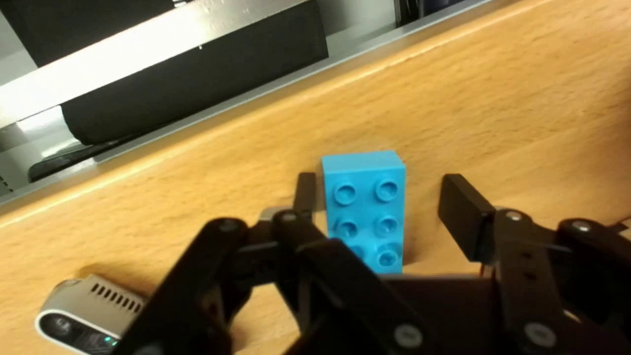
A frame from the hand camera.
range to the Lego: 6.1 inches.
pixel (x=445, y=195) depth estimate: 6.8 inches.
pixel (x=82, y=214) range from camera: 7.0 inches.
